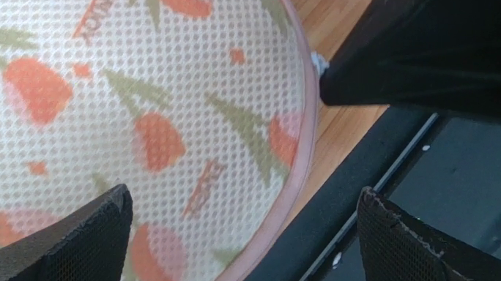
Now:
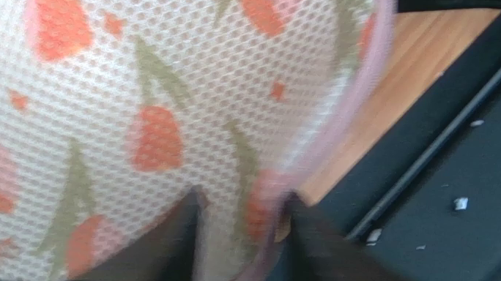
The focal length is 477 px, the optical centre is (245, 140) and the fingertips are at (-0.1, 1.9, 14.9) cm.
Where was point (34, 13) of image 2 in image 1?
[14, 93]
